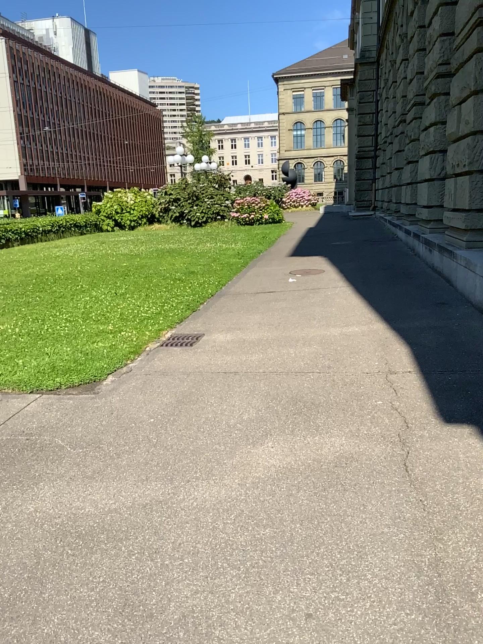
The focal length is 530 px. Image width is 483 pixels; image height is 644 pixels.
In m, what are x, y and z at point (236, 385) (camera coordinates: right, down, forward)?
(-0.03, 0.56, 4.26)

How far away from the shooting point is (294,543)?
2.30m

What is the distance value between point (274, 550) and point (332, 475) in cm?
69

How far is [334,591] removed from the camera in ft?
6.60

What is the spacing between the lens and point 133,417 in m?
3.78

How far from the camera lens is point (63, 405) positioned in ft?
13.5

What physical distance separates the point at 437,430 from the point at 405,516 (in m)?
0.95

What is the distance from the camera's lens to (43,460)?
3.21 meters

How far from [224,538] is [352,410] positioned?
158 centimetres

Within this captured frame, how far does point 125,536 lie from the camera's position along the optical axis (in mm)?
2428

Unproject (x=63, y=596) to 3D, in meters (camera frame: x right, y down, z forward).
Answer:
(-0.69, 1.10, 2.09)

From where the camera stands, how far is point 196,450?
3.23 m

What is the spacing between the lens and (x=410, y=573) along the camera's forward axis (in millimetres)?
2074

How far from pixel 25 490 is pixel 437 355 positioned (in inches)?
134

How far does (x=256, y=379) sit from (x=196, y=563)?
220 cm

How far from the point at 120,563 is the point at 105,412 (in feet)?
5.73

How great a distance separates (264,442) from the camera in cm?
327

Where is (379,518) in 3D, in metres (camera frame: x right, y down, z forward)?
(0.63, 0.92, 2.43)
